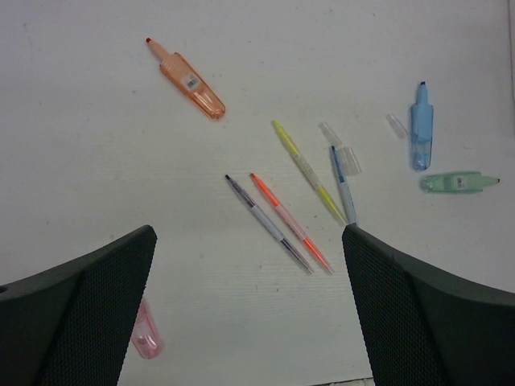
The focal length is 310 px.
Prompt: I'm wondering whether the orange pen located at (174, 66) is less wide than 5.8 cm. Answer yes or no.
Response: yes

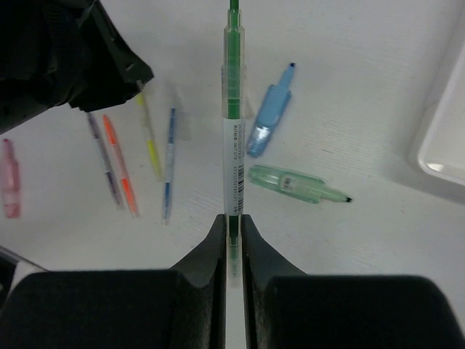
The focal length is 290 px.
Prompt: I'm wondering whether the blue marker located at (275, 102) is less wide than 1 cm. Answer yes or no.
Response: no

